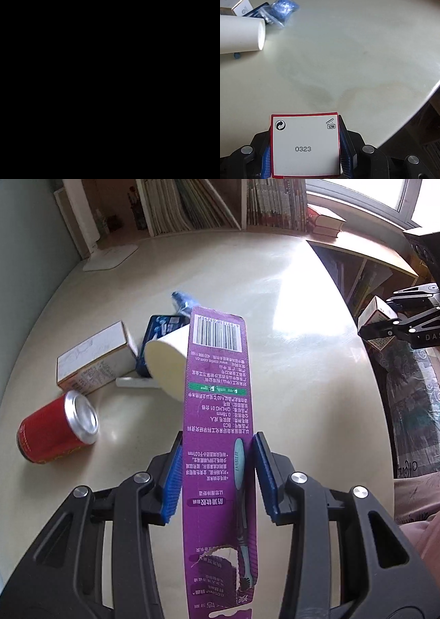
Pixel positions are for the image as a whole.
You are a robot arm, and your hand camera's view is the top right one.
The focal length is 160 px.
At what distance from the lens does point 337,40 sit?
0.233 m

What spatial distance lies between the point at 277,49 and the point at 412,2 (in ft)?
0.970

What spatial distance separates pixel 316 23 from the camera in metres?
0.251

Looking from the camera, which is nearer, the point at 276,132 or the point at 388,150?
the point at 276,132

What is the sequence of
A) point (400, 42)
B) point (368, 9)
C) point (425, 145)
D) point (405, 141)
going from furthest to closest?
point (405, 141)
point (425, 145)
point (368, 9)
point (400, 42)

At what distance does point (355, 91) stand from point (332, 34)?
10.4 cm

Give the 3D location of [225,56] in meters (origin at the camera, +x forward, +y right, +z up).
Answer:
(0.243, -0.196, 0.062)

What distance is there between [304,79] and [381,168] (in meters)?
0.164

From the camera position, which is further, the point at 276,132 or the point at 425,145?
the point at 425,145

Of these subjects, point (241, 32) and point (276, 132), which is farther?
point (241, 32)

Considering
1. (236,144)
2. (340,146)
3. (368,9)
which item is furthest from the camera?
(368,9)

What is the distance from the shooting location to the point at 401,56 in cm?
21.3

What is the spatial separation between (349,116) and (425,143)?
2.651 ft

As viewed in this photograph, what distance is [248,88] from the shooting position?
210mm

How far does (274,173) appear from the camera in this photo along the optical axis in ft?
0.254

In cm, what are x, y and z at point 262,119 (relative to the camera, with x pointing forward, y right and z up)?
(19.0, -8.7, -4.0)

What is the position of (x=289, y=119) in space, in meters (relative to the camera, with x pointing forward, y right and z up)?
(0.090, -0.024, -0.018)

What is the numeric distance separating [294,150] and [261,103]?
0.140 m

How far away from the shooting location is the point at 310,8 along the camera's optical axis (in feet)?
0.891

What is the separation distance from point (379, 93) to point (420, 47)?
4.52 inches

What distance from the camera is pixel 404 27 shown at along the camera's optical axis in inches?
9.28

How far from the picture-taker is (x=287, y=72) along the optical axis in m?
0.216

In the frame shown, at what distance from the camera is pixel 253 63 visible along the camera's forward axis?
0.751 feet
